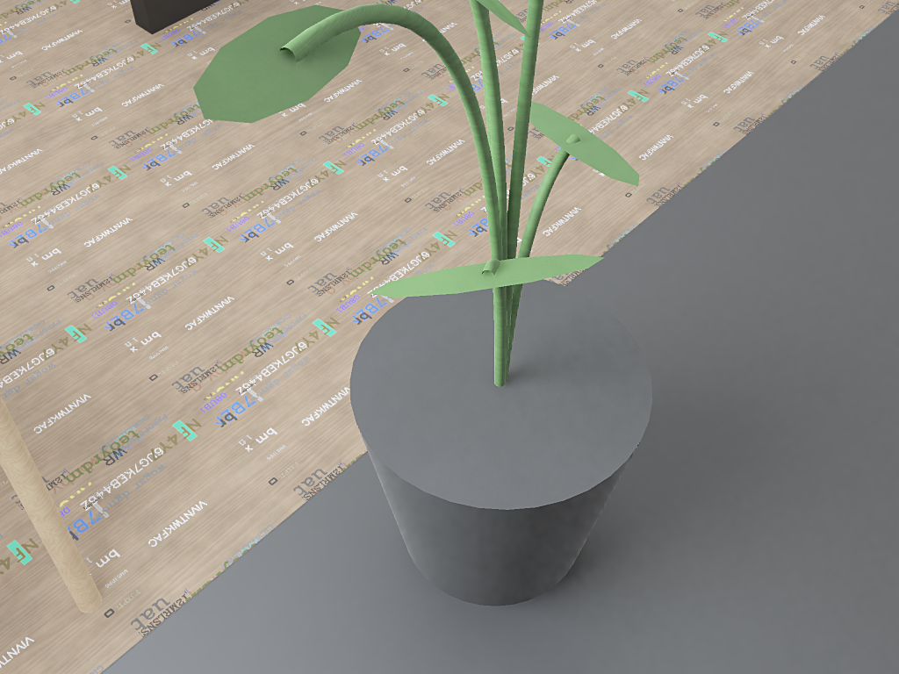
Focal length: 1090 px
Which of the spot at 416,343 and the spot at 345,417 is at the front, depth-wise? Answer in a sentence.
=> The spot at 416,343 is closest.
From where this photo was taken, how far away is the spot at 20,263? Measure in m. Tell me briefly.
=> 1.64 m from the camera.
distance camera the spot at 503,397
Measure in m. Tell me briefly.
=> 0.41 m.
